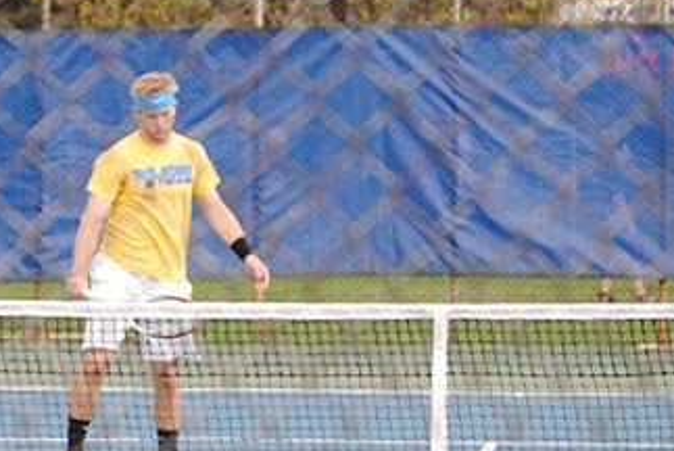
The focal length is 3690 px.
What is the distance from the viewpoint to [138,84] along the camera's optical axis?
13.6 meters

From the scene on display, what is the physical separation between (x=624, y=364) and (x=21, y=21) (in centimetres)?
439

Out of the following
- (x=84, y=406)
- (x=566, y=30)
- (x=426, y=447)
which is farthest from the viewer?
(x=566, y=30)

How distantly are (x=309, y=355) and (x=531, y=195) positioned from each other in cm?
223

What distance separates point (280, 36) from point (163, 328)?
694 centimetres

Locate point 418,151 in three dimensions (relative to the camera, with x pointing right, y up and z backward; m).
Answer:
(0.45, 0.41, -20.26)

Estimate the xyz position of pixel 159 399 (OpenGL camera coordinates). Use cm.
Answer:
(-66, -65, -1366)

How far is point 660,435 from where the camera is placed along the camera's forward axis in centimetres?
1701

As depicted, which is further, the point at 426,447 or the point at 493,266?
the point at 493,266

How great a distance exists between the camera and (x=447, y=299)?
20.7 m

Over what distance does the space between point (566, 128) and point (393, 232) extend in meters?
1.21

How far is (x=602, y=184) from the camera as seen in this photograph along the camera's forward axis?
1963 centimetres

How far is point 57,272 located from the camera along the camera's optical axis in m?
20.5

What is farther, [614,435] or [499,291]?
[499,291]

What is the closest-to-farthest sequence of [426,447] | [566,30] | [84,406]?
[84,406] → [426,447] → [566,30]

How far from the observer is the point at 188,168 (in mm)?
14074

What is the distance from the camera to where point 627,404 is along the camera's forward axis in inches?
748

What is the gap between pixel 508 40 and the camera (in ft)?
65.5

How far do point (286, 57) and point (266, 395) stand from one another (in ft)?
6.08

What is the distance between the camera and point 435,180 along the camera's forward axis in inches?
800

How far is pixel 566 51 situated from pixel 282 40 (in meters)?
1.53

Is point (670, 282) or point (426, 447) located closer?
point (426, 447)

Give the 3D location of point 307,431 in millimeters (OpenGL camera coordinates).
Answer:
(-138, -968, -17391)
